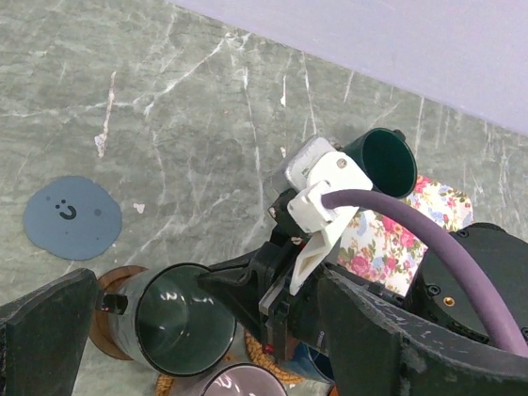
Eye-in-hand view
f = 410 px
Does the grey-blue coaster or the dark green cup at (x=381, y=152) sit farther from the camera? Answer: dark green cup
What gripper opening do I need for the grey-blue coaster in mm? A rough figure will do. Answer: 87
